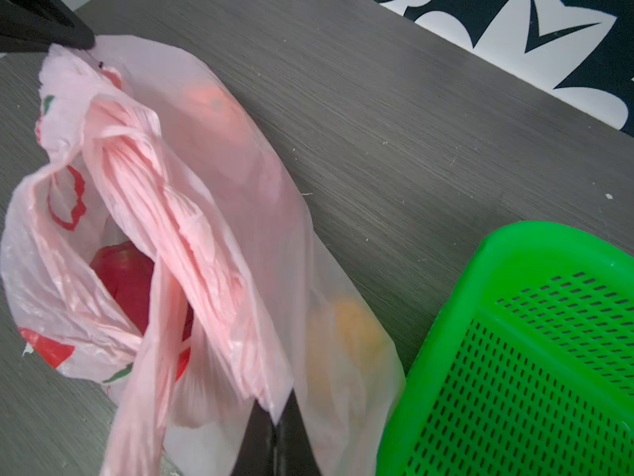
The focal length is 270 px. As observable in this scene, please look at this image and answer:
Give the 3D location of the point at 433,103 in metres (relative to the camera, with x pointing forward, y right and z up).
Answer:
(0.382, 0.150, 0.167)

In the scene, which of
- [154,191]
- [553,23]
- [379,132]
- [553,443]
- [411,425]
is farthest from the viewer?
[553,23]

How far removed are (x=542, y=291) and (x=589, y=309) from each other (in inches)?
1.08

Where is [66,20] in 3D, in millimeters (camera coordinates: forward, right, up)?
(172, -186, 153)

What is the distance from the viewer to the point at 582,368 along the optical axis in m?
0.270

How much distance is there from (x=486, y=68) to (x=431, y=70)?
0.272ft

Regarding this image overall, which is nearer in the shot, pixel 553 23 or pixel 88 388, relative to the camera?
pixel 88 388

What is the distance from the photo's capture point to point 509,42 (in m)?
0.431

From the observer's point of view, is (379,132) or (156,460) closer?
(156,460)

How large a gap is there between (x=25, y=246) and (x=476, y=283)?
0.821 feet

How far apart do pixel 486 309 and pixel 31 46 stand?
1.371 ft

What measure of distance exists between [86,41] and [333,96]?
26.5cm

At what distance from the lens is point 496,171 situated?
356 mm

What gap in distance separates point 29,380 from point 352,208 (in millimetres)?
338

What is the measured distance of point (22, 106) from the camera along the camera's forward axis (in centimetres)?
27.6

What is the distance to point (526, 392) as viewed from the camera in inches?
10.48

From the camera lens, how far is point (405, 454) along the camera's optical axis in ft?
0.476

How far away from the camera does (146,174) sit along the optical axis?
0.337ft

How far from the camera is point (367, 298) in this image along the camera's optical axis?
0.273 meters

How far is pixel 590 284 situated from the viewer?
0.731ft

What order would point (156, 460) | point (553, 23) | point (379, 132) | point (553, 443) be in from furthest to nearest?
point (553, 23), point (379, 132), point (553, 443), point (156, 460)

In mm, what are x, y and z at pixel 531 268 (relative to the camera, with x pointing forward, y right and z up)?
(231, 160, -22)

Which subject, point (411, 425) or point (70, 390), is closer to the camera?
point (411, 425)
